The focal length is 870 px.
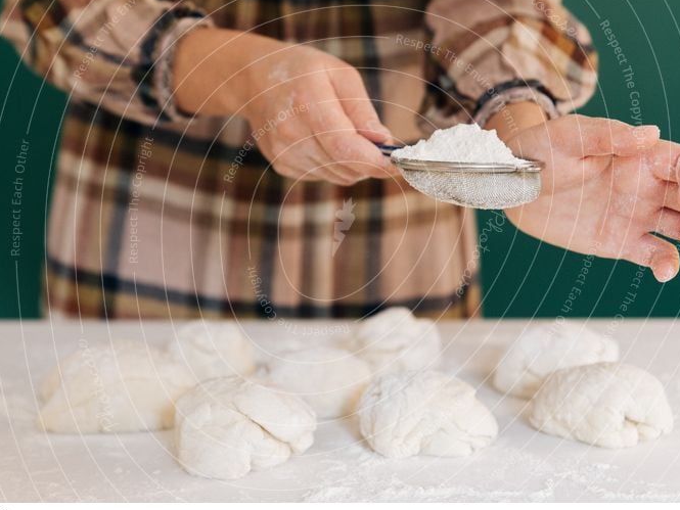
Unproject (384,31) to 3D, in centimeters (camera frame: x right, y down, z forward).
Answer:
(6, -29, 114)

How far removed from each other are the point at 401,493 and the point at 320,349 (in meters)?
0.23

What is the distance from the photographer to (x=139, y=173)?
116 centimetres

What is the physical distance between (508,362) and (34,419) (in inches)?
18.2

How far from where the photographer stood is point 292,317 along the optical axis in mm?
1221

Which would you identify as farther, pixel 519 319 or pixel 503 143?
pixel 519 319

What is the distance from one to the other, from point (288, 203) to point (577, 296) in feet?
1.39

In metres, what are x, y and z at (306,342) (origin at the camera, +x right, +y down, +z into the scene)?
(-0.04, 0.10, 0.99)

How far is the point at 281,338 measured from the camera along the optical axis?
40.4 inches

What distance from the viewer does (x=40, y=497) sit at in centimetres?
69

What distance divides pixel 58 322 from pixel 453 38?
60 centimetres

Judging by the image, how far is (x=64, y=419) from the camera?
78 cm

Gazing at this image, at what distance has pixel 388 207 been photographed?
1.16m

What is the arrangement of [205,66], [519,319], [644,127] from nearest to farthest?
[644,127] < [205,66] < [519,319]

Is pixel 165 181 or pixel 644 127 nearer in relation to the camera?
pixel 644 127

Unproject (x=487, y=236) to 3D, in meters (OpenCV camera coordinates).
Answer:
(0.20, -0.03, 1.21)

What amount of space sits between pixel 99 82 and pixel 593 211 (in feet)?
1.78

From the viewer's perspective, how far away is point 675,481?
28.0 inches

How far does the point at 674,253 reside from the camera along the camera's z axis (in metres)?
0.76

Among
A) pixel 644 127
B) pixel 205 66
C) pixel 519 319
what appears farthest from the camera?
pixel 519 319

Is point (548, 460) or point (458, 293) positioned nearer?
point (548, 460)

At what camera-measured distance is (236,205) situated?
3.83ft

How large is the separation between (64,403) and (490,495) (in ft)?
1.24
